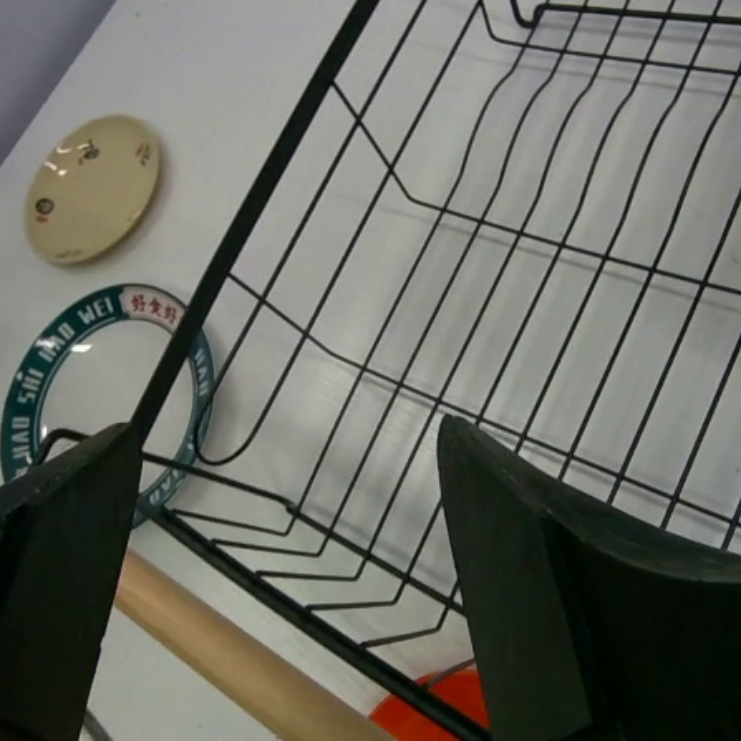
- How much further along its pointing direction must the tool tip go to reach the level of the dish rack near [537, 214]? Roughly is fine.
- 10in
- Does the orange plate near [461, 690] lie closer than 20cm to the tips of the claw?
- no
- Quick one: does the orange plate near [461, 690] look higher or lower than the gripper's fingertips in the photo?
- lower
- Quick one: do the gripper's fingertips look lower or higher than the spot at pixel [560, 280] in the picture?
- lower
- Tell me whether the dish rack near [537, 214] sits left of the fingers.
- no
